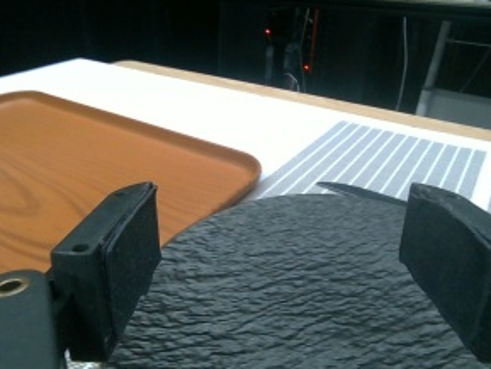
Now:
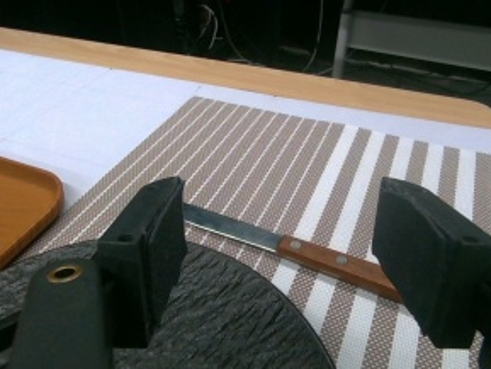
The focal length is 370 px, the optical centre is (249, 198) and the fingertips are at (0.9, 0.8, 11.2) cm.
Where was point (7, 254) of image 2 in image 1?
[224, 203]
